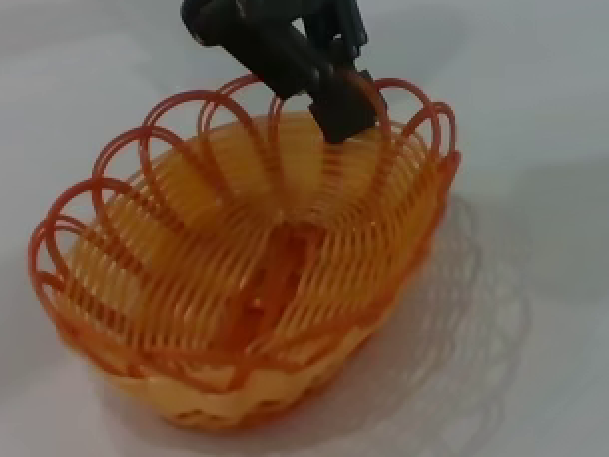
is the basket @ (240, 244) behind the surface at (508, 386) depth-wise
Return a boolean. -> True
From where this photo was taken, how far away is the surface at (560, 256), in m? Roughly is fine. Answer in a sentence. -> Along the camera's viewing axis, the surface at (560, 256) is 0.42 meters out.
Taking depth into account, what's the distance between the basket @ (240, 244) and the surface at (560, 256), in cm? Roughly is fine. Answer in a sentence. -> As the crow flies, the basket @ (240, 244) to the surface at (560, 256) is 11 centimeters.
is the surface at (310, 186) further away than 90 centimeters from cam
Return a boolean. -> False
